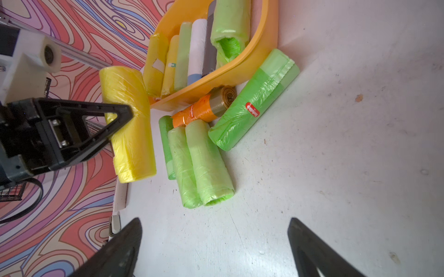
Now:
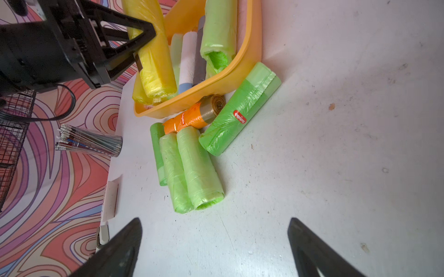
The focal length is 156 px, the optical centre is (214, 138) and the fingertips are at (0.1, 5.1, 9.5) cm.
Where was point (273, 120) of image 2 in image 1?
[289, 113]
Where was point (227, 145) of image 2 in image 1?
[238, 140]
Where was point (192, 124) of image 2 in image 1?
[201, 118]
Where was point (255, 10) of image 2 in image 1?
out of view
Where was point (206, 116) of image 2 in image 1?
[216, 109]
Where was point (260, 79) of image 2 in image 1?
[277, 68]
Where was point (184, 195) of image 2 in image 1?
[192, 190]
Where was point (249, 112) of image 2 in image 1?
[263, 105]
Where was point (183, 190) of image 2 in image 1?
[192, 185]
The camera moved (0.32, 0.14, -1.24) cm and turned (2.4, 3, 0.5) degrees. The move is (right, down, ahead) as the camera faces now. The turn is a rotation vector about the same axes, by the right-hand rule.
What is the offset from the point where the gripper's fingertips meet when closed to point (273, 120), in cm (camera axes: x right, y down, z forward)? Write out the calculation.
In image 1: (289, 113)
Lens distortion: small
With the camera's turn undone = (289, 113) rotated by (-2.4, -3, -0.5) degrees = (279, 120)
Shift in x = 279 - 273 = 6 px, too small to triangulate
Depth by eye ≈ 23.4 cm
Right of the camera ≈ 8.9 cm
Down from the camera ≈ -2.5 cm
From the fingertips = (right, down, depth) - fingertips = (8.9, -2.5, 23.4) - (0.1, 5.1, 9.5) = (8.8, -7.6, 13.9) cm
Between the fingers? no
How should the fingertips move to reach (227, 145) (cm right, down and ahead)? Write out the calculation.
In image 1: (238, 140)
Lens distortion: small
With the camera's turn undone = (238, 140) rotated by (-2.4, -3, -0.5) degrees = (230, 146)
Shift in x = 230 - 227 = 3 px, too small to triangulate
Depth by eye ≈ 26.2 cm
Right of the camera = (x - centre x) * depth / focal length = (227 - 214) * 26.2 / 156 = 2.2 cm
Down from the camera = (y - centre y) * depth / focal length = (145 - 138) * 26.2 / 156 = 1.2 cm
From the fingertips = (right, down, depth) - fingertips = (2.2, 1.2, 26.2) - (0.1, 5.1, 9.5) = (2.1, -3.9, 16.7) cm
Between the fingers? no
